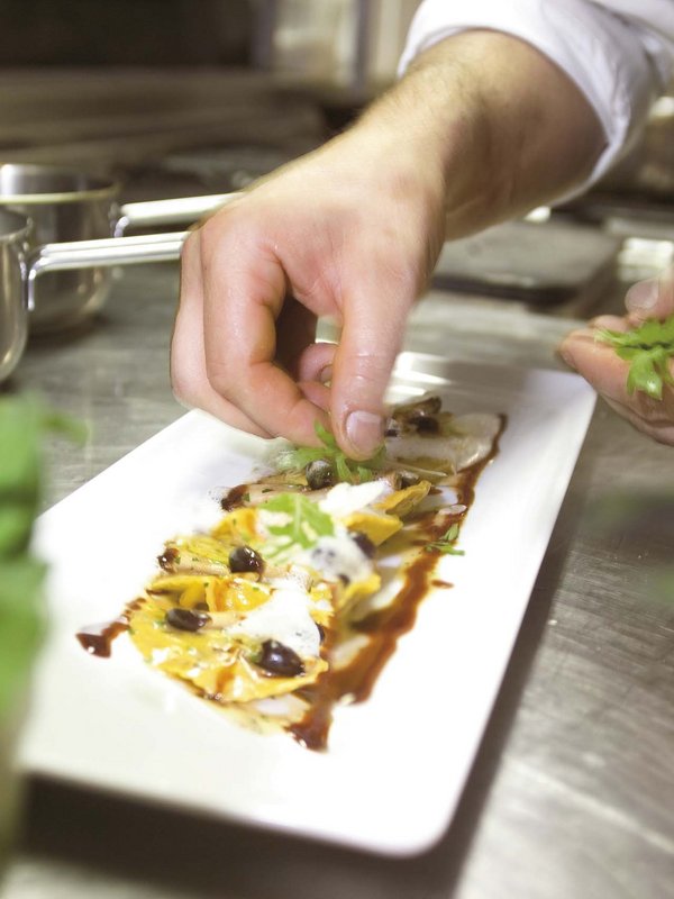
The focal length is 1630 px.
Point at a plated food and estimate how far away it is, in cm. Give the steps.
Position in the image: (310, 571)
Opposite edges: (179, 679), (499, 416)
Size in the image = √((499 - 179)² + (679 - 416)²) = 414 px
Real size ≈ 16.6 cm
Depth = focal length · real size / size in the image = 1630 · 16.6 / 414 = 65.4 cm
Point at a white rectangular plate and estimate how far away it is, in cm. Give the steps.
Position in the image: (412, 691)
Opposite edges: (21, 754), (552, 525)
Size in the image = √((552 - 21)² + (754 - 525)²) = 578 px
Real size ≈ 21.0 cm
Depth = focal length · real size / size in the image = 1630 · 21.0 / 578 = 59.2 cm
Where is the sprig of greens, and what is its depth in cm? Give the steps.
Position in the image: (333, 457)
Opposite edges: (282, 452), (382, 466)
Size in the image = √((382 - 282)² + (466 - 452)²) = 101 px
Real size ≈ 4.6 cm
Depth = focal length · real size / size in the image = 1630 · 4.6 / 101 = 74.2 cm
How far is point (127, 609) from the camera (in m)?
0.631
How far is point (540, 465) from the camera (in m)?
0.777
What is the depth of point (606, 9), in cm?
100.0
